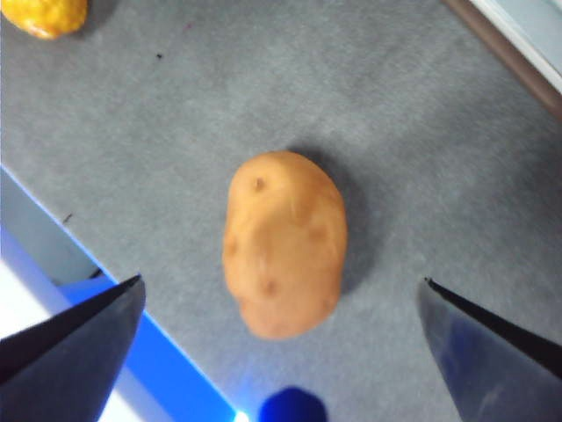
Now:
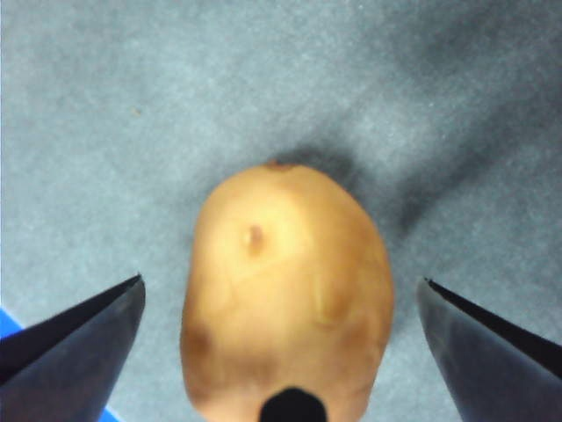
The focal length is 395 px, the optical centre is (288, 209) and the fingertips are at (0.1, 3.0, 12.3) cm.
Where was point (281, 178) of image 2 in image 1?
[274, 155]
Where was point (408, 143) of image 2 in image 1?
[354, 137]
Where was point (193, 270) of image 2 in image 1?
[229, 209]
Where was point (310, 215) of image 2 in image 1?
[287, 169]
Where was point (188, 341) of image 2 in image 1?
[227, 249]
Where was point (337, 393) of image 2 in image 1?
[310, 264]
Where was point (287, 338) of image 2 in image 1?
[277, 231]
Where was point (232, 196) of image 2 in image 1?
[247, 167]
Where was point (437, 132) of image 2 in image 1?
[371, 128]
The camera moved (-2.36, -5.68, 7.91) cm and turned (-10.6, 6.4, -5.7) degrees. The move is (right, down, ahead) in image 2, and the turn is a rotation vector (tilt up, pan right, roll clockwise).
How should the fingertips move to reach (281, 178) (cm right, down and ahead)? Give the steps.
Match in image 1: (274, 155)
Lens distortion: small
Corrected for the turn = (274, 155) rotated by (10.6, -6.4, 5.7) degrees = (237, 73)
Disparity in y = 73 - 178 = -105 px
Pixels from centre = 73 - 209 = -136 px
Depth = (focal length · move down - pixels from centre · move ahead) / disparity = (395 · (-5.68) - (-136) · 7.91) / (-105) = (-2243.6 - (-1075.76)) / (-105) = -1167.84 / (-105) = 11.1 cm
Right of the camera = (x - centre x) · depth / focal length = (281 - 288) · 11.1 / 395 = -0.2 cm
Down from the camera = (y - centre y) · depth / focal length = (178 - 209) · 11.1 / 395 = -0.9 cm
Offset = (right, down, depth) - fingertips = (-0.2, -0.9, 11.1) - (0.1, 3.0, 12.3) = (-0.3, -3.9, -1.2) cm
Between the fingers? no
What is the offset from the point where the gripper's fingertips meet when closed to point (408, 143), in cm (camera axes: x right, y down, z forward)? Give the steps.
Match in image 1: (354, 137)
Lens distortion: small
Corrected for the turn = (354, 137) rotated by (10.6, -6.4, 5.7) degrees = (322, 65)
Disparity in x = 322 - 408 = -86 px
Pixels from centre = 322 - 288 = 34 px
Depth = (focal length · move right - pixels from centre · move ahead) / disparity = (395 · (-2.36) - 34 · 7.91) / (-86) = (-932.2 - 268.94) / (-86) = -1201.14 / (-86) = 14.0 cm
Right of the camera = (x - centre x) · depth / focal length = (408 - 288) · 14.0 / 395 = 4.3 cm
Down from the camera = (y - centre y) · depth / focal length = (143 - 209) · 14.0 / 395 = -2.3 cm
Offset = (right, down, depth) - fingertips = (4.3, -2.3, 14.0) - (0.1, 3.0, 12.3) = (4.2, -5.3, 1.7) cm
Between the fingers? no
